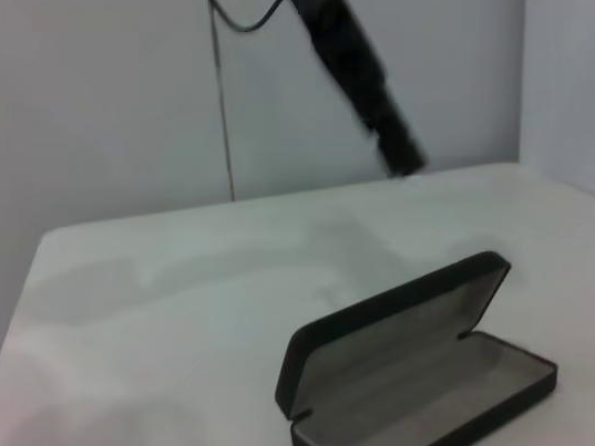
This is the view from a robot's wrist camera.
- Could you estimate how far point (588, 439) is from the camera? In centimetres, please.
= 39.5
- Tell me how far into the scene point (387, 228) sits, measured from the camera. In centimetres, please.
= 72.6
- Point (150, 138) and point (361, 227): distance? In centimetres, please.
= 26.7
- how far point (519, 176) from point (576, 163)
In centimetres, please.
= 8.8
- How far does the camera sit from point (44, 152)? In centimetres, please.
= 74.4
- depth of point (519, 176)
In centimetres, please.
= 86.8
